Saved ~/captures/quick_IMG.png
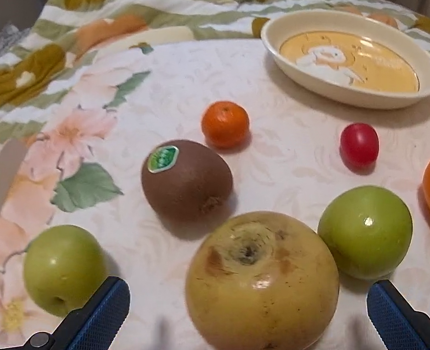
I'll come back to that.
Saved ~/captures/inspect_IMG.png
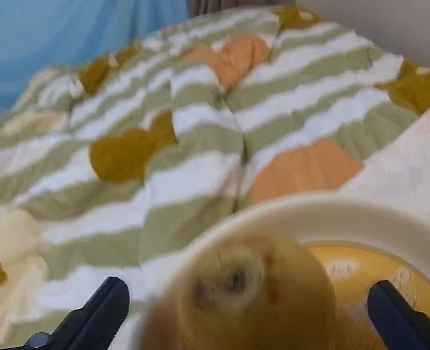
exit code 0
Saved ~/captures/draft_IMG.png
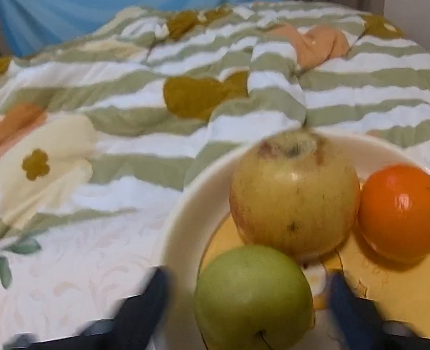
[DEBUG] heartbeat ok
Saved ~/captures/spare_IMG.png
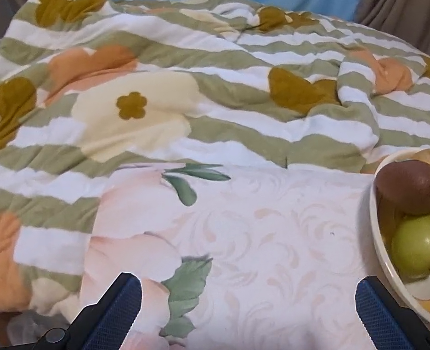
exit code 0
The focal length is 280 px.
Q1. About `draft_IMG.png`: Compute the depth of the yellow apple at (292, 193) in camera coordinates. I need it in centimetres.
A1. The yellow apple at (292, 193) sits about 12.2 centimeters away.

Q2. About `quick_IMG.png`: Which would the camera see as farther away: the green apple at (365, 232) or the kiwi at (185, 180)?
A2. That would be the kiwi.

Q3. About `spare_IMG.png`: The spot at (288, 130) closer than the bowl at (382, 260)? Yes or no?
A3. No.

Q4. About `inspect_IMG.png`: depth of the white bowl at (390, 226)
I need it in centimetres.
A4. Approximately 13.6 centimeters.

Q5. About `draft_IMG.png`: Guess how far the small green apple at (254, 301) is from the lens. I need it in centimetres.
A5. It's roughly 8.8 centimeters from the lens.

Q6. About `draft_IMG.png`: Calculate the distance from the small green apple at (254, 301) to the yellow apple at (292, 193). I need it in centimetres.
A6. ~5.3 centimeters

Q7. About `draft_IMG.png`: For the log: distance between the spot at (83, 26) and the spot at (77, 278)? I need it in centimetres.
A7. Looks like 131.6 centimeters.

